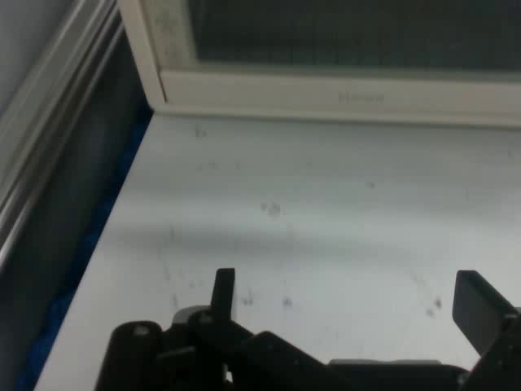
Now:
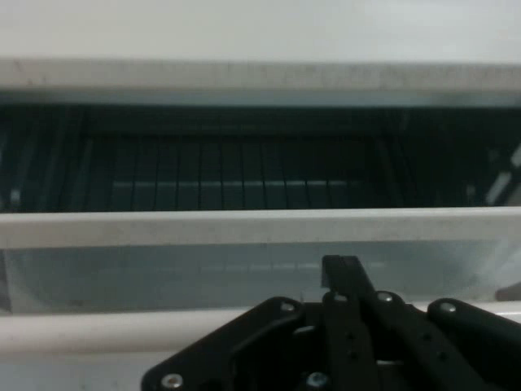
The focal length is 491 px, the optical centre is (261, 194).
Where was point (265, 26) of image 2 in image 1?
out of view
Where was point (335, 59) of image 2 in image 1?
out of view
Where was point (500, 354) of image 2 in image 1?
out of view
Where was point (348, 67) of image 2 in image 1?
out of view
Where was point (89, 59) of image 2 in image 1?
out of view
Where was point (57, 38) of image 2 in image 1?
out of view
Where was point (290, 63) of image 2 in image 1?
out of view
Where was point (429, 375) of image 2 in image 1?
on the gripper
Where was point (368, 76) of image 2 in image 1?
out of view
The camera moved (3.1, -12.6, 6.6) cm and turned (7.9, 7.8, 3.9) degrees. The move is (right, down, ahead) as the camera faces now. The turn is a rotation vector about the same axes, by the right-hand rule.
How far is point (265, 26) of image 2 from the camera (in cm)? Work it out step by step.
Match in image 1: out of view, so can't triangulate
Depth ≈ 24.8 cm
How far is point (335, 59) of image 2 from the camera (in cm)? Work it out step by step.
Match in image 1: out of view, so can't triangulate
Depth ≈ 23.9 cm
